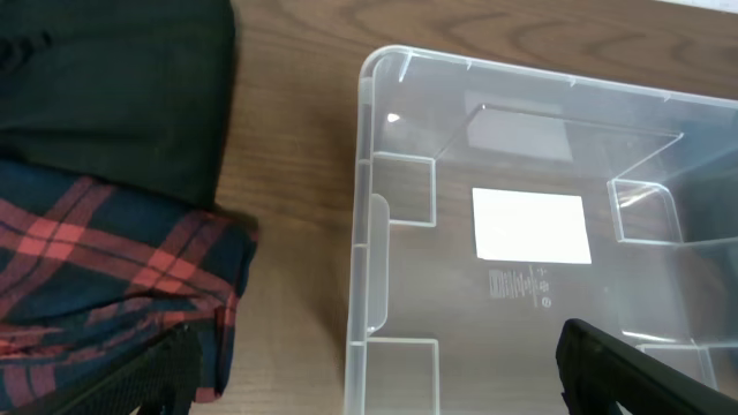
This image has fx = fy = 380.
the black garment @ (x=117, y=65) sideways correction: 8.1 inches left
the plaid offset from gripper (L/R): 6.7 inches left
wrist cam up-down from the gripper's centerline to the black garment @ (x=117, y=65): 1.7 inches up
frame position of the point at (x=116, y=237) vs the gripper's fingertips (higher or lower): higher
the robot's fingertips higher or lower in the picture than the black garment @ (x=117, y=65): lower
